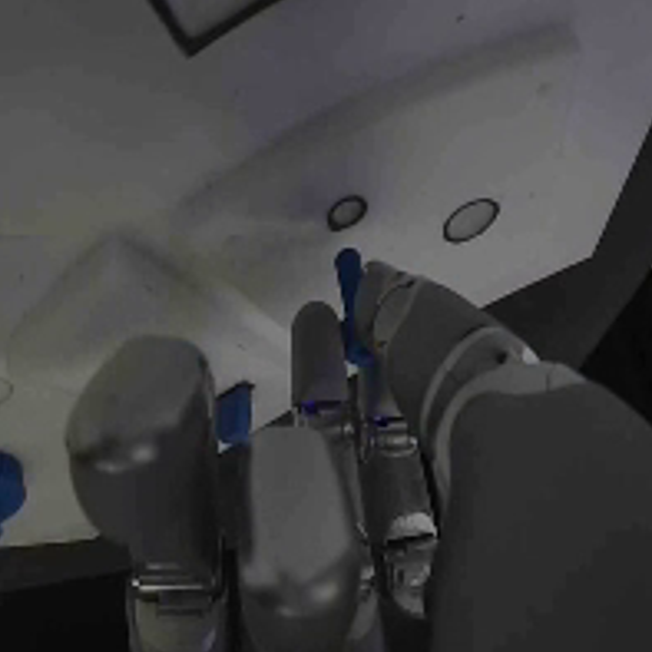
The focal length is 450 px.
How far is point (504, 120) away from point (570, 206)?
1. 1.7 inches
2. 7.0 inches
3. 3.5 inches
3.
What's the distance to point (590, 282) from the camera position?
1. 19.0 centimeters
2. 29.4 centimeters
2.
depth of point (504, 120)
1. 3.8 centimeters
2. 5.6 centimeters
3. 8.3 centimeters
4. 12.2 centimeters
4.
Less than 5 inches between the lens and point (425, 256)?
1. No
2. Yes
1.
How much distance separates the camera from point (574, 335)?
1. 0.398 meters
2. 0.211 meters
1.
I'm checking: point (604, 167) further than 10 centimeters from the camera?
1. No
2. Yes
2.
